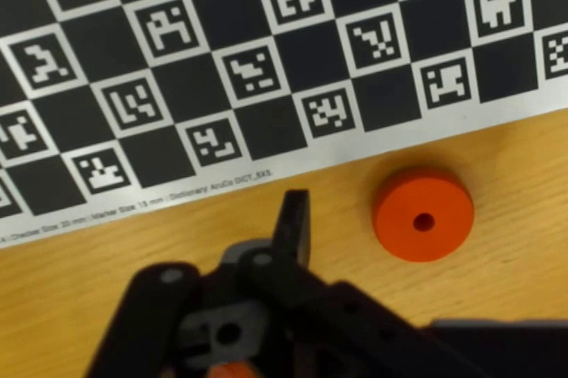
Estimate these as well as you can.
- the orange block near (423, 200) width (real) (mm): 37
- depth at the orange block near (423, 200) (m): 0.182
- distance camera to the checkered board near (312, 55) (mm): 161
